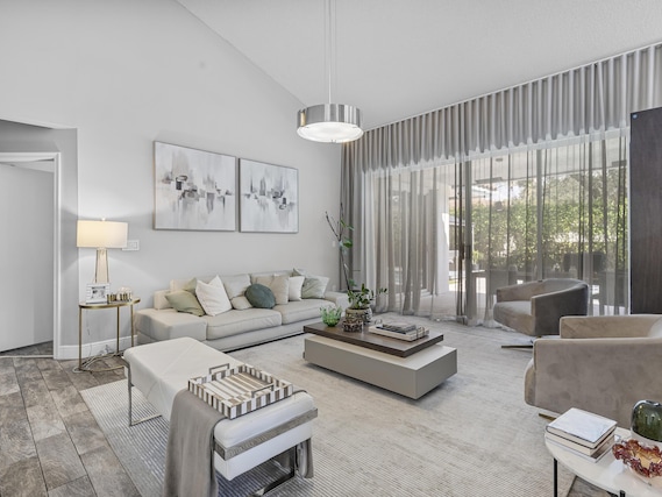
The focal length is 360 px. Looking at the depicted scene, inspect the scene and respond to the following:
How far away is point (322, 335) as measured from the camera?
347 cm

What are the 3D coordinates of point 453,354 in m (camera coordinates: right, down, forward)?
(1.05, 0.90, 3.04)

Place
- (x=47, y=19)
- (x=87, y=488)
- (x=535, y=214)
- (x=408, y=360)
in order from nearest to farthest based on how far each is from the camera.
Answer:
(x=87, y=488)
(x=408, y=360)
(x=47, y=19)
(x=535, y=214)

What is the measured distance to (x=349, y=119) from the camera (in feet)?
10.1

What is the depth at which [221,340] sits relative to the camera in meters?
3.94

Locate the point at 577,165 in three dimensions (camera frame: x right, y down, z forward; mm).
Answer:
(2899, -969, 4117)

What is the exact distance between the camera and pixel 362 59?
487 cm

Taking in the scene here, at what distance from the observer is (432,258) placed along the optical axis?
5.59 metres

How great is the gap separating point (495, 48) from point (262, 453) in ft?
15.1

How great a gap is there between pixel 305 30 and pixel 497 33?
7.57 ft

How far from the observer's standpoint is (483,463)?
1958mm

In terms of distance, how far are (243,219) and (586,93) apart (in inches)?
181

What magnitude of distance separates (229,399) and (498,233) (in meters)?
4.23

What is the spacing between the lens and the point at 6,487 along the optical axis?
6.17ft

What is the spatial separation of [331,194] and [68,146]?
12.7 feet

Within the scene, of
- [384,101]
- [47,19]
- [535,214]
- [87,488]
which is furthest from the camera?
[384,101]

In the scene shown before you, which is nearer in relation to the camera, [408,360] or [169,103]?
[408,360]

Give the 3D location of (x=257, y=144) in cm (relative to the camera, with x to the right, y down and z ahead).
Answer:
(-109, -155, 547)

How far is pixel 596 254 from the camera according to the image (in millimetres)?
3983

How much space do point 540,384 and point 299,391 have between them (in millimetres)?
1484

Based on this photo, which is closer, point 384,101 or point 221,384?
point 221,384

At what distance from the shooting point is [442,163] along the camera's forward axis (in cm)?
544

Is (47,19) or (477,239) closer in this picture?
(47,19)
